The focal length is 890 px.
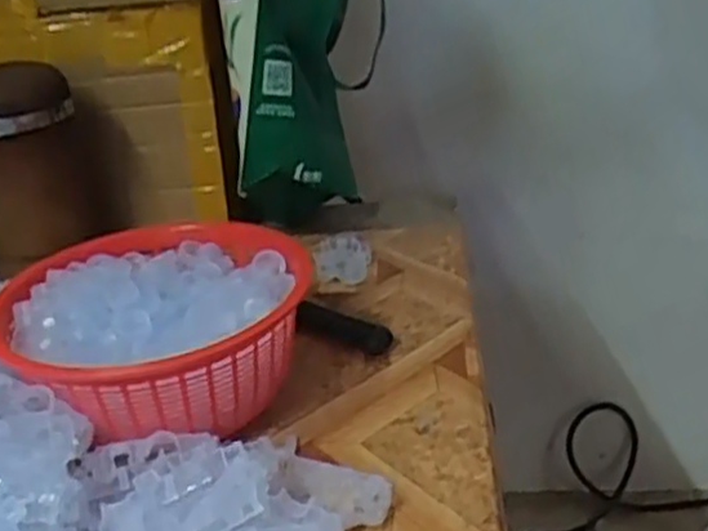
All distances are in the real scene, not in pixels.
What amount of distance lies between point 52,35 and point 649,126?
0.85 meters

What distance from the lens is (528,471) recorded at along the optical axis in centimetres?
151.5

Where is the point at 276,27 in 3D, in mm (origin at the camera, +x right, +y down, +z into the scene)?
(-54, -165, 611)

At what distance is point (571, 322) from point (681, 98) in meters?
0.37

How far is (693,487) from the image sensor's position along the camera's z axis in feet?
4.91

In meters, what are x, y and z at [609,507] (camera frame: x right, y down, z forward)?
(0.429, 0.406, 1.497)

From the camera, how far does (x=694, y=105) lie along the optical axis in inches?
51.44

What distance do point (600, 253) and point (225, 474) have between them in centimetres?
102.5

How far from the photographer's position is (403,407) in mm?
526

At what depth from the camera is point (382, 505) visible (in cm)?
44.0

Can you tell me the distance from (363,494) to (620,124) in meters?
0.94

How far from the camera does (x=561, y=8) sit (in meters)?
1.13

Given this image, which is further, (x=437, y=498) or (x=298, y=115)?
(x=298, y=115)

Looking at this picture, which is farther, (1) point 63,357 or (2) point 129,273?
(2) point 129,273

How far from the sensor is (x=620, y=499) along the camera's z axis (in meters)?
1.50

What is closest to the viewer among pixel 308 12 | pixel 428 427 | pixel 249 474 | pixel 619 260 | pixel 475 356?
pixel 249 474

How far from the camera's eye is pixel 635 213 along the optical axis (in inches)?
52.70

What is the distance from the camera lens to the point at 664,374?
4.733 ft

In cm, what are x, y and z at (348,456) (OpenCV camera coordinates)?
(-0.3, 10.6, 49.3)

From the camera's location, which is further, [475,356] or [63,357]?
[475,356]

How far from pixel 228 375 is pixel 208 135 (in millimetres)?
377

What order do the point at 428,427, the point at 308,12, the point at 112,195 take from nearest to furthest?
the point at 428,427 < the point at 308,12 < the point at 112,195

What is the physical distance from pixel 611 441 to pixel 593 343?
0.24 m
